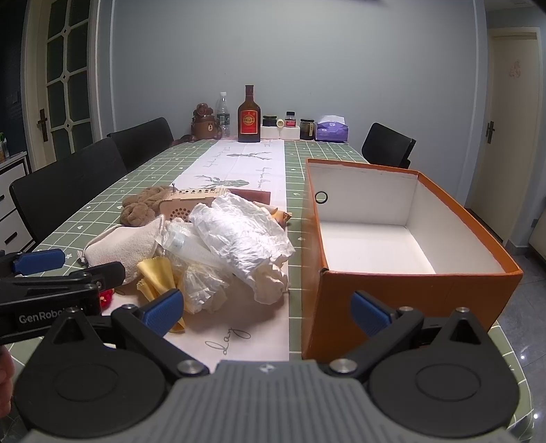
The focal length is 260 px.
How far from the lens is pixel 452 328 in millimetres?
64

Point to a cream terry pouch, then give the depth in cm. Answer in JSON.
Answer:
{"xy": [123, 244], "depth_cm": 30.1}

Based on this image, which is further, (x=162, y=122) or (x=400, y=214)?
(x=162, y=122)

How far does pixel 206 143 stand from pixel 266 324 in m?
0.96

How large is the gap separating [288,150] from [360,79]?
1.883ft

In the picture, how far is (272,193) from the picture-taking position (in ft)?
1.92

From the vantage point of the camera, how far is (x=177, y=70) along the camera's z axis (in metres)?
1.07

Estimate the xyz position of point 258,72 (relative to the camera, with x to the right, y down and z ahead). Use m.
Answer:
(-0.064, -0.705, 1.087)

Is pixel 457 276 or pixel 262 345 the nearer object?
pixel 457 276

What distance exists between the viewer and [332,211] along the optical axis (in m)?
0.47

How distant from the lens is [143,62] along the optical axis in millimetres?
1039

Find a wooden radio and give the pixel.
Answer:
(189, 204)

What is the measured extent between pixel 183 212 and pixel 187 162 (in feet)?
1.57

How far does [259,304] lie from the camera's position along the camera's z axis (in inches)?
11.55

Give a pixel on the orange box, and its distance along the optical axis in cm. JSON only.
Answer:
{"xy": [407, 294], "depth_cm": 17.2}

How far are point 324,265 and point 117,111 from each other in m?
1.48

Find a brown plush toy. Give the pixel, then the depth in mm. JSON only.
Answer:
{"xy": [140, 208], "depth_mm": 398}

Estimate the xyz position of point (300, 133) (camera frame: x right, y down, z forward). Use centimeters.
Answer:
(12.9, -41.2, 116.9)

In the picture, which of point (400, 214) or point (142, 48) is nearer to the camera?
point (400, 214)

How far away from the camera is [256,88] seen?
44.27 inches

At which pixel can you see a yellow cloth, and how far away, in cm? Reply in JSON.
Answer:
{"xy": [158, 274], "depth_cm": 26.2}

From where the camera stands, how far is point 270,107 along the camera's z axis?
1168 millimetres
